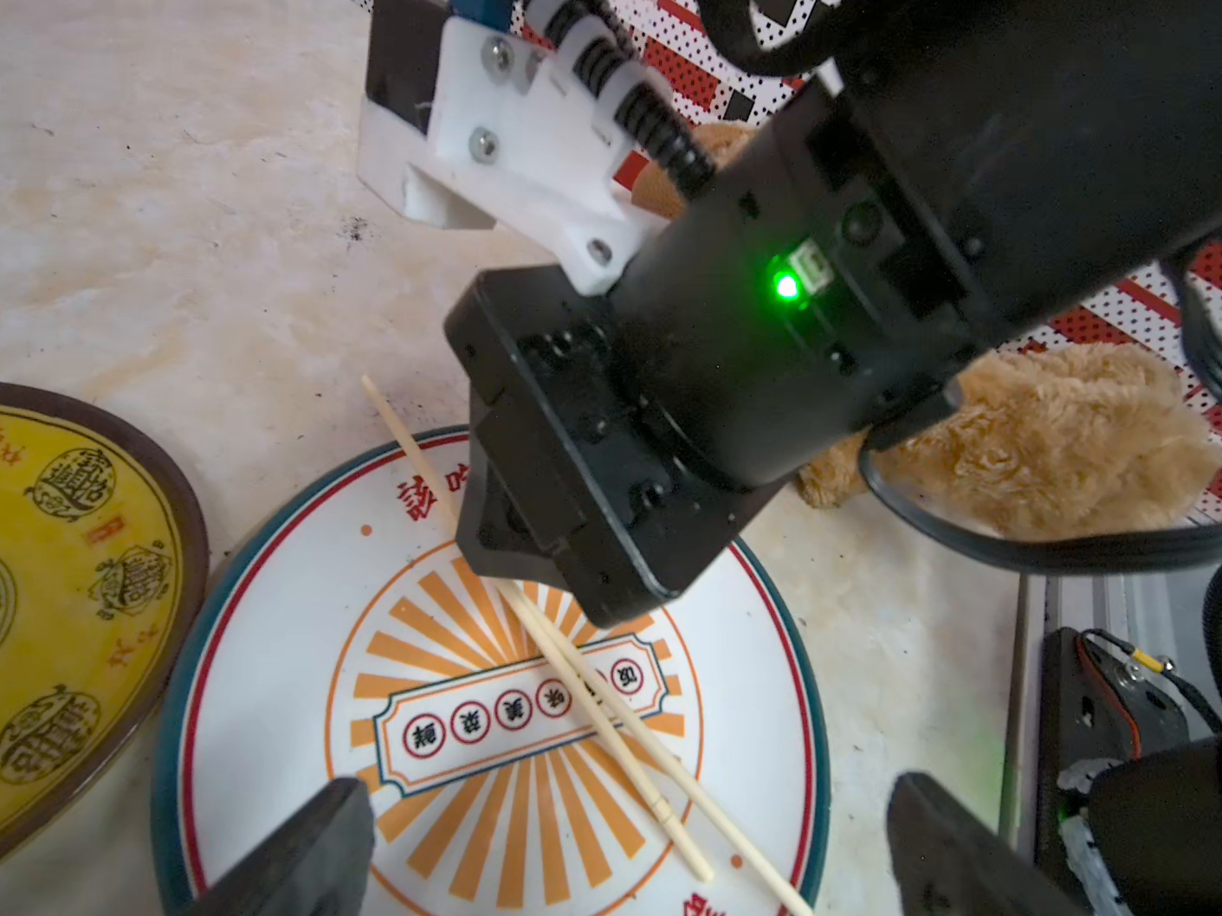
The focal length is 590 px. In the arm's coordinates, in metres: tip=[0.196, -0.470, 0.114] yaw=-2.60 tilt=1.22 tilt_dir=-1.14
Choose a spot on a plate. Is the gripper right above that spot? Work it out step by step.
Plate: at (273, 648)
Spot straight below the gripper: (522, 901)
Error right in the picture: about -0.083 m
Error up in the picture: about 0.054 m
Picture right, in the arm's axes = (cos(yaw), sin(yaw)) = (cos(-2.60), sin(-2.60)) = (-0.857, -0.516)
Picture up, in the arm's axes = (-sin(yaw), cos(yaw)) = (0.516, -0.857)
Move = error right * picture right + error up * picture up = -0.083 * (-0.857, -0.516) + 0.054 * (0.516, -0.857) = (0.099, -0.003) m
Goal = tip + move = (0.196, -0.470) + (0.099, -0.003) = (0.295, -0.473) m
Distance to move = sqrt(0.099^2 + (-0.003)^2) = 0.099 m
Lined up (within 0.02 m)? 0.099 >= 0.02, so no
